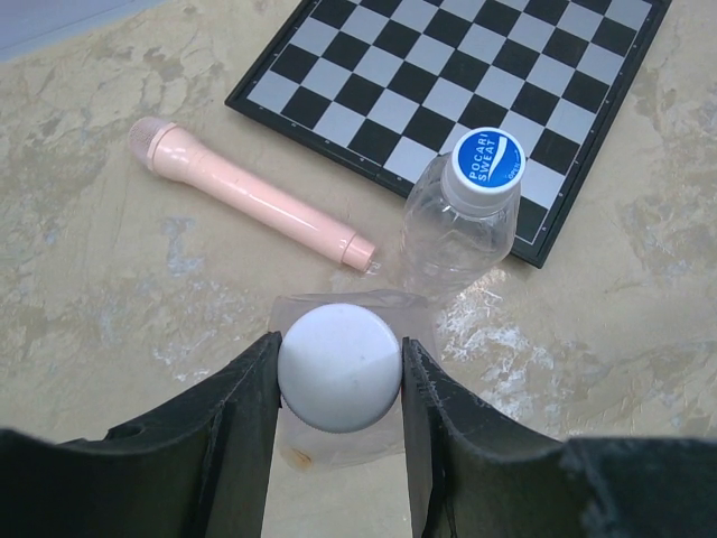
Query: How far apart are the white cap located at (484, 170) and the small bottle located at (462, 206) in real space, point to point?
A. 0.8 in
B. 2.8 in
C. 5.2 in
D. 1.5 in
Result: A.
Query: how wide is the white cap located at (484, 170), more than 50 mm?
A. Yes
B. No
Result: B.
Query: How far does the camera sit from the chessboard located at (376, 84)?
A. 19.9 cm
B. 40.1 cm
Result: B.
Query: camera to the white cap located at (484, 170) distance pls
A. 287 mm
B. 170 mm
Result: B.
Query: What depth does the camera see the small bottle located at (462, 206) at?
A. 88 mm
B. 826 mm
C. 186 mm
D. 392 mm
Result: C.
